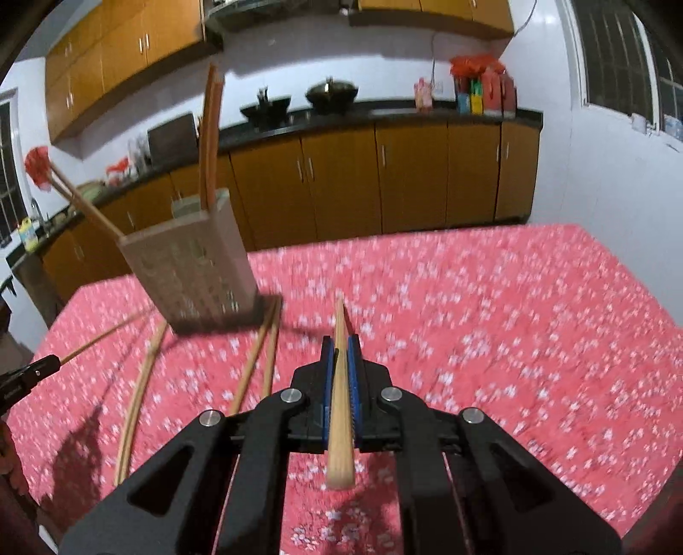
[INFO] the spot at 267,235 depth estimate (centimeters): 146
[INFO] the spot at 279,423 depth (centimeters): 6
[INFO] relative depth the spot at 300,54 wrt the spot at 369,485 (centimeters): 114
[INFO] the spot at 332,239 distance from viewpoint (centimeters): 152
[INFO] range the spot at 369,485 to the spot at 332,239 (centimeters): 143
[INFO] estimated depth of the spot at 480,158 (centimeters): 128
[INFO] the spot at 339,100 depth estimate (centimeters): 125
